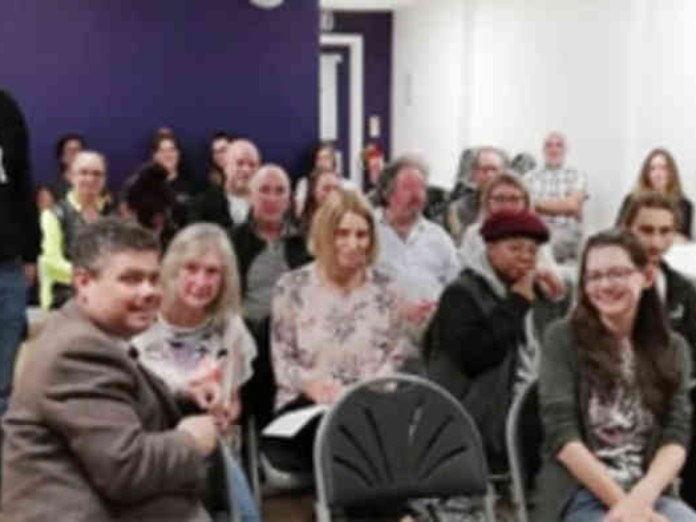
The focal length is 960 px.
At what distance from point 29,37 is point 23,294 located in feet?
9.27

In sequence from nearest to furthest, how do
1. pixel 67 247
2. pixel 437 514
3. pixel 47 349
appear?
pixel 47 349, pixel 437 514, pixel 67 247

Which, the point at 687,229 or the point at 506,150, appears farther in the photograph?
the point at 506,150

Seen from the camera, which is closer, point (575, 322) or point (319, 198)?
point (575, 322)

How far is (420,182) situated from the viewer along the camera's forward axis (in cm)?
374

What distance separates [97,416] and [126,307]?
207 millimetres

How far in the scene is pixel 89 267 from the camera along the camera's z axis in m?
1.67

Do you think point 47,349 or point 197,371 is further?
point 197,371

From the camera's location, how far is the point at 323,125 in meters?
11.3

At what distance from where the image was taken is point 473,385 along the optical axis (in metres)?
2.67

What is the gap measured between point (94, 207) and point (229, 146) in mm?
751

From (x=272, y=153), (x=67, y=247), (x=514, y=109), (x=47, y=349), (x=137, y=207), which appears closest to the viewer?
(x=47, y=349)

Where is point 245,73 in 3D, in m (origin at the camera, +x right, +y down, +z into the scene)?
(-0.60, -1.10, 5.67)

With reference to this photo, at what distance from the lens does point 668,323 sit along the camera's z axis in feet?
7.59

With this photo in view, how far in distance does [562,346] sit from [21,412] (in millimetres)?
1180

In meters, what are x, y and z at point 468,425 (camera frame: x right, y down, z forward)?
(0.29, 0.40, 2.30)

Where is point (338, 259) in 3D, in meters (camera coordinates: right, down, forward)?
(-0.03, 0.00, 2.87)

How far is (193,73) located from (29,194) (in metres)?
2.76

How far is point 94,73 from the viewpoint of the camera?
5.46 meters

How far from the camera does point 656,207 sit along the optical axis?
285 cm

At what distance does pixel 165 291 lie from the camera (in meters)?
2.54

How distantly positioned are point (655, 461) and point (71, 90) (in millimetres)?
4265

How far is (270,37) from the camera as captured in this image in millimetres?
5671
